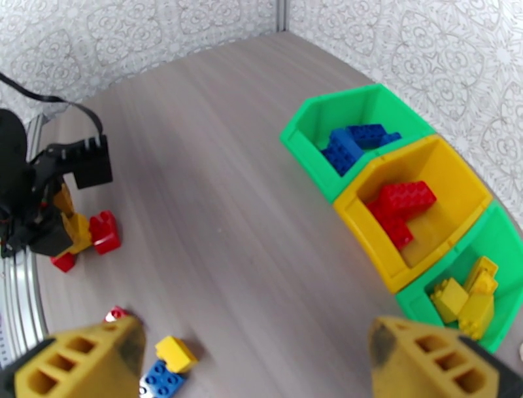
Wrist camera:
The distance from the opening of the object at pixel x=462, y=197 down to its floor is 3 in.
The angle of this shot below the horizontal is 55 deg.
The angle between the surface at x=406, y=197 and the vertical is 87 deg.
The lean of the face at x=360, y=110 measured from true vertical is 3 deg.
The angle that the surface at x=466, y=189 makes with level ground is 88 deg.
